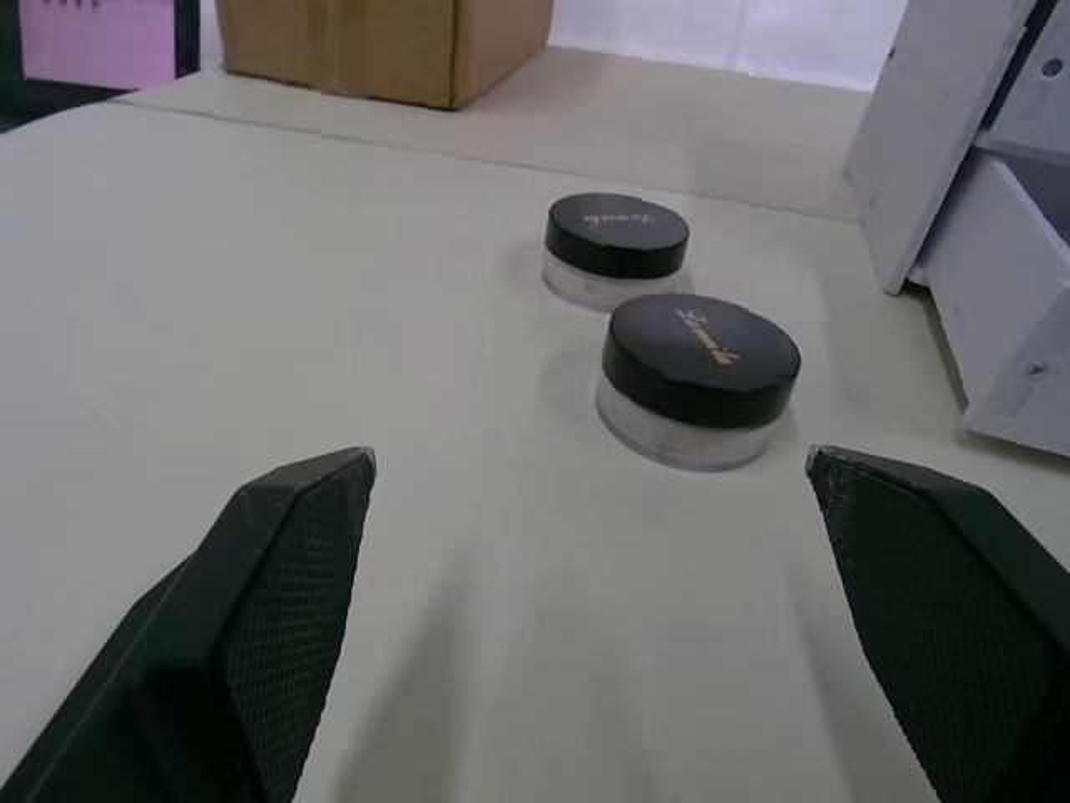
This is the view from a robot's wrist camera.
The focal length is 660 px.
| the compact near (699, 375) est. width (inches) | 2.0 |
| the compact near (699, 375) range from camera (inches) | 6.5 |
